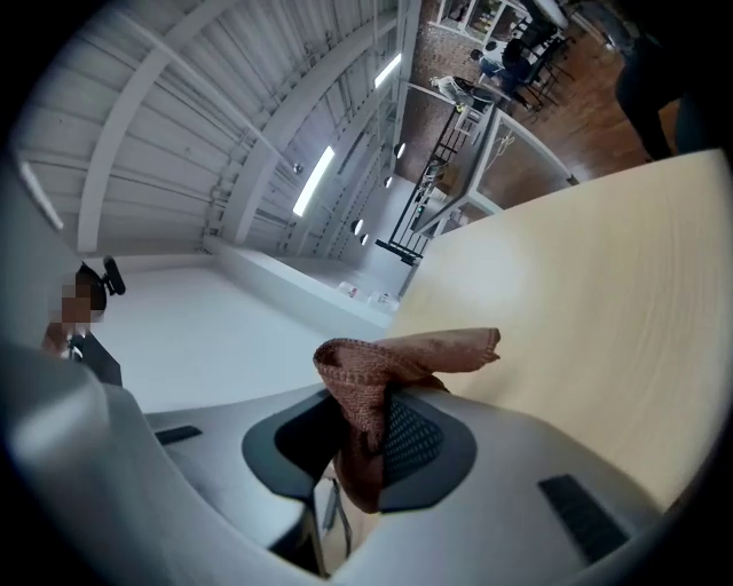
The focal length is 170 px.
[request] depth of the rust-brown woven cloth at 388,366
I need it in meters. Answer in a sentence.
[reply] The rust-brown woven cloth at 388,366 lies at roughly 0.08 m from the camera.
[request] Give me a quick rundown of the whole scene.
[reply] A gripper is holding a piece of fabric next to a light wood tabletop. Behind it is a large room with a ribbed ceiling, strip lights and a wooden floor. A few people are in the background.
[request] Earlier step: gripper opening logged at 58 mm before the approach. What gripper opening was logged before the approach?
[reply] 58 mm
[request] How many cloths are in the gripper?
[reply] One
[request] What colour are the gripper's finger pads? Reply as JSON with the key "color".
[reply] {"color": "black"}
